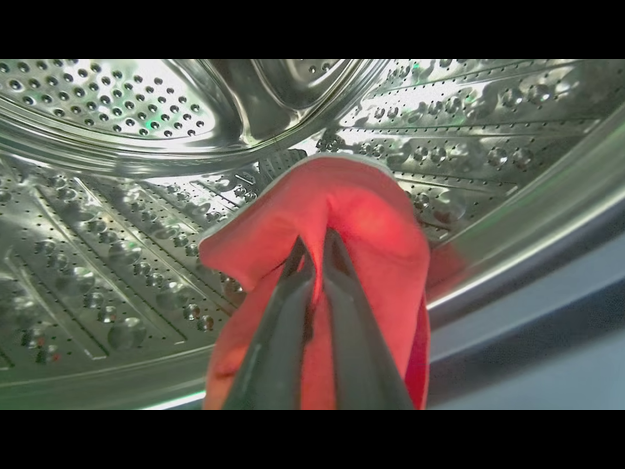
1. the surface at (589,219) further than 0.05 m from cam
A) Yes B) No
A
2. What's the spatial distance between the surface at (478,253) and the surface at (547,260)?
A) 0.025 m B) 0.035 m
A
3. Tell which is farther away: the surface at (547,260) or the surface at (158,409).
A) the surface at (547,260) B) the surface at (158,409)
B
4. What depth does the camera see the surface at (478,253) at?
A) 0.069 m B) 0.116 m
B
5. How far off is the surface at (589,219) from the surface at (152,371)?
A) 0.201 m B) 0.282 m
A
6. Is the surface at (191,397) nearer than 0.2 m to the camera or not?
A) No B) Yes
B
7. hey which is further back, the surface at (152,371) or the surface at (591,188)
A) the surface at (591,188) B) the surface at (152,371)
B
